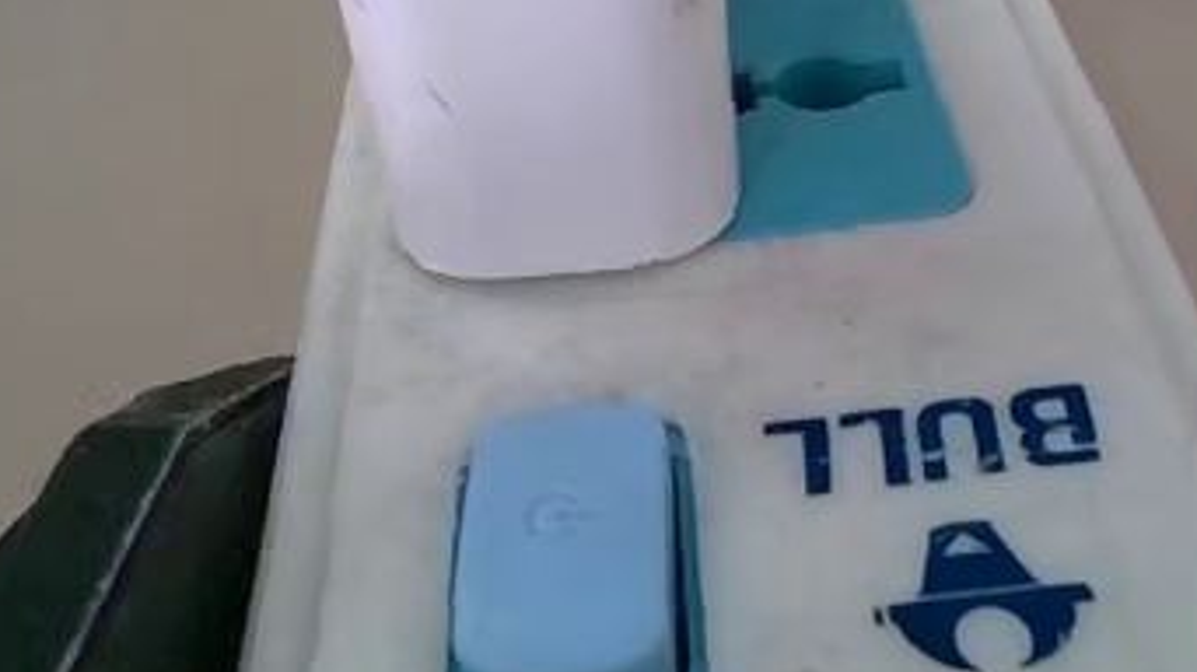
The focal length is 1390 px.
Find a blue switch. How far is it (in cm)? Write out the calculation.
Pixel: (568, 565)
Edges: (457, 570), (677, 563)
Size in pixels = sqrt((677 - 457)^2 + (570 - 563)^2) = 220 px
Physical size ≈ 1.1 cm
Depth = focal length * physical size / size in pixels = 1390 * 1.1 / 220 = 7.0 cm
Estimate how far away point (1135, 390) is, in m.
0.077
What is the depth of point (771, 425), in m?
0.078
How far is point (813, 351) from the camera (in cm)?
8.2
